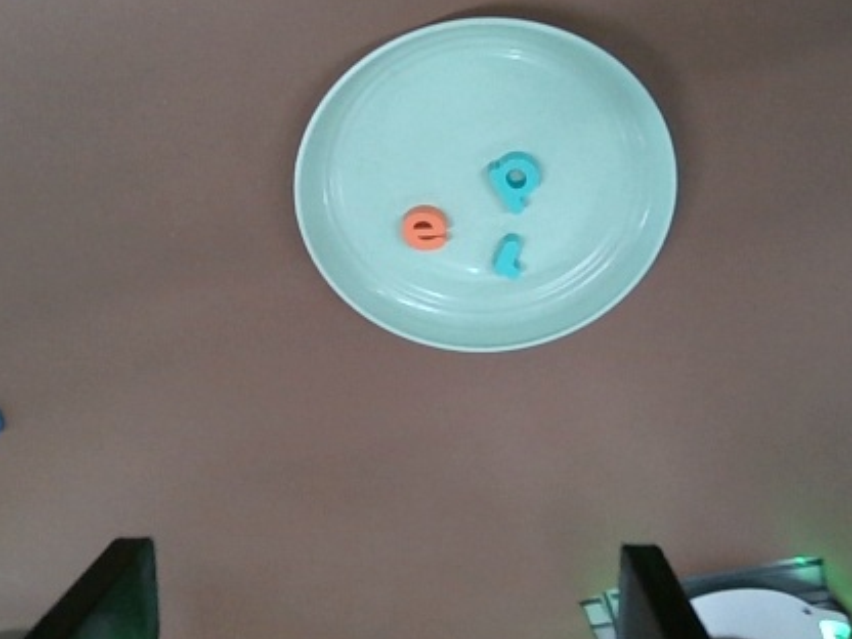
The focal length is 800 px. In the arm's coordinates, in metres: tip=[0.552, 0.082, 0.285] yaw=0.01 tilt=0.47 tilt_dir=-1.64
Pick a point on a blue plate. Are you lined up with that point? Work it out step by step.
Blue plate: at (476, 117)
Where the gripper would land: (439, 83)
Error right in the picture: about 0.020 m
Error up in the picture: about -0.018 m
Picture right, in the arm's axes = (cos(yaw), sin(yaw)) = (cos(0.01), sin(0.01)) = (1.000, 0.010)
Picture up, in the arm's axes = (-sin(yaw), cos(yaw)) = (-0.010, 1.000)
Move = error right * picture right + error up * picture up = 0.020 * (1.000, 0.010) + (-0.018) * (-0.010, 1.000) = (0.020, -0.018) m
Goal = tip + move = (0.552, 0.082) + (0.020, -0.018) = (0.572, 0.064) m
Distance to move = sqrt(0.020^2 + (-0.018)^2) = 0.027 m
Lined up (within 0.02 m)? 0.027 >= 0.02, so no
